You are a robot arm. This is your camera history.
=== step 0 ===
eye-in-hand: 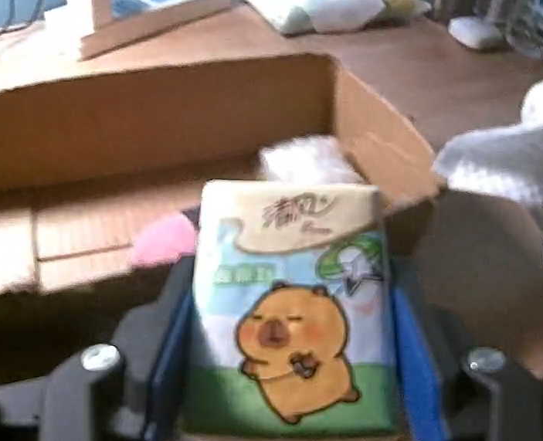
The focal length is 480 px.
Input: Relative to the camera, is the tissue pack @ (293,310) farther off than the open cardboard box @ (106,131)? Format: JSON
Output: {"result": false}
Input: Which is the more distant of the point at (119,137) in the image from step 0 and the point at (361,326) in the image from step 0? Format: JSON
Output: {"result": "point at (119,137) in the image from step 0"}
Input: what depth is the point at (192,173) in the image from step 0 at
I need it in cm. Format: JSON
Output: {"result_cm": 28.8}
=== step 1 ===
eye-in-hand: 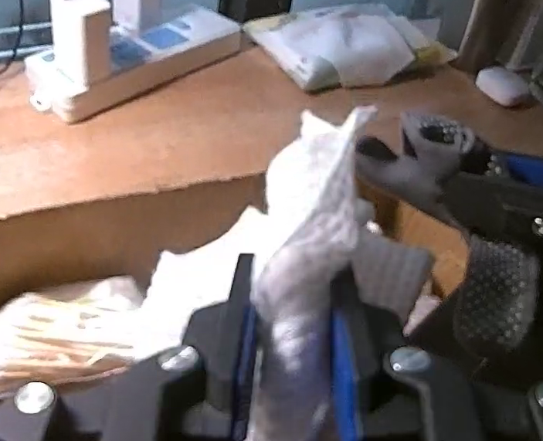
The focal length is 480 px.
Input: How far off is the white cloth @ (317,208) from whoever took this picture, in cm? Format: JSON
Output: {"result_cm": 10.6}
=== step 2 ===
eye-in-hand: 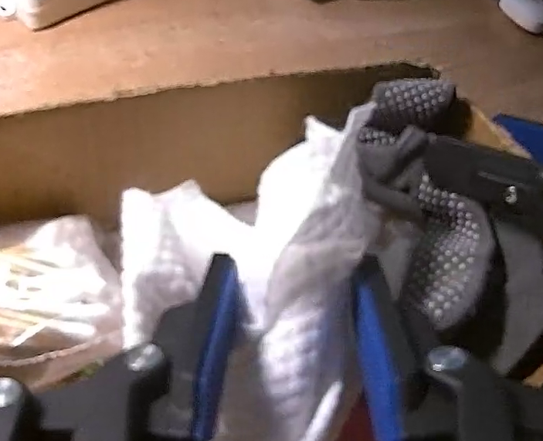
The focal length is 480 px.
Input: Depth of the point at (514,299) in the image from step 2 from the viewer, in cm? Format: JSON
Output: {"result_cm": 14.0}
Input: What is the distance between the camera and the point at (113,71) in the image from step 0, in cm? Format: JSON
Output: {"result_cm": 24.0}
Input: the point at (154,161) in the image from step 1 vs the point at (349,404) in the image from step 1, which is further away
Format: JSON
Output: {"result": "point at (154,161) in the image from step 1"}
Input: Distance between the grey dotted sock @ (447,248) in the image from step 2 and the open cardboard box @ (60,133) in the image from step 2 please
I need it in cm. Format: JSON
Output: {"result_cm": 12.7}
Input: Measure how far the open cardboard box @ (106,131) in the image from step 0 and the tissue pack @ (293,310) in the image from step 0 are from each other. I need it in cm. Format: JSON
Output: {"result_cm": 19.9}
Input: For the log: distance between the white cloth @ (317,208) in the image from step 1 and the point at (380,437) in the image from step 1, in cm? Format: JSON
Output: {"result_cm": 5.4}
